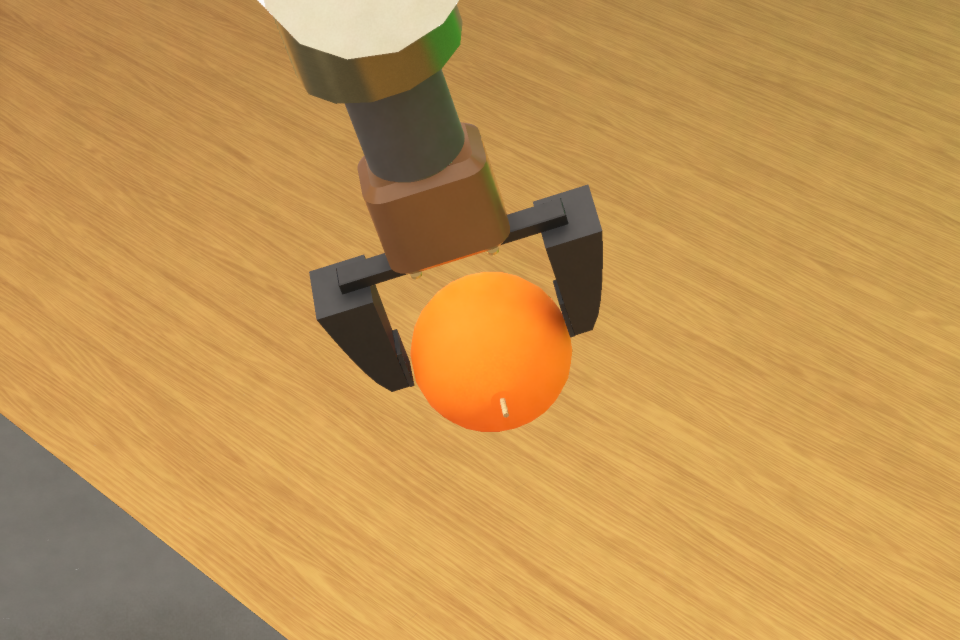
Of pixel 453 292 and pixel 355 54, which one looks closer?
pixel 355 54

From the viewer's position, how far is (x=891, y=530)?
9.377ft

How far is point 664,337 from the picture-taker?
10.748ft

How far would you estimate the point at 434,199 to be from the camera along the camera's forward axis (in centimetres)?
107.1

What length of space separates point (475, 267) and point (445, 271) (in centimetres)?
4.2

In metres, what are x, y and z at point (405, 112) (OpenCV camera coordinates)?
(-0.030, -0.083, 1.040)

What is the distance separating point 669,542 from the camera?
2833mm

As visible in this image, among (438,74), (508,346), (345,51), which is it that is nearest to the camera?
(345,51)

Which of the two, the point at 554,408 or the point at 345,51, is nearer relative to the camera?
the point at 345,51

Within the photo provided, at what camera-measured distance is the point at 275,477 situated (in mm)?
2956

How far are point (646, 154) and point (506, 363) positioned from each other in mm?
2704

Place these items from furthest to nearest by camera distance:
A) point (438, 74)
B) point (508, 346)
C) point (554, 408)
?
point (554, 408)
point (508, 346)
point (438, 74)

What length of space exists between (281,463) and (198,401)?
0.607 feet

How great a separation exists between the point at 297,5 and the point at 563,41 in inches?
129.66

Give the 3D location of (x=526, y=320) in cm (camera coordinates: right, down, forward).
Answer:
(2.0, 0.0, 113.0)

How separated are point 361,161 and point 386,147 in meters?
0.040

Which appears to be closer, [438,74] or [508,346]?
[438,74]

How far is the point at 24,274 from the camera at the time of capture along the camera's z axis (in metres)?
3.433

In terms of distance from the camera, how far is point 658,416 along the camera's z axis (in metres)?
3.090

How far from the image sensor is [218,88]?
4035 millimetres

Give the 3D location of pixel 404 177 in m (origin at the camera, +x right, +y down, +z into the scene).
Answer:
(-0.031, -0.058, 1.061)

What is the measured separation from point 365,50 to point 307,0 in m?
0.032

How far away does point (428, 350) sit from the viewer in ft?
3.726
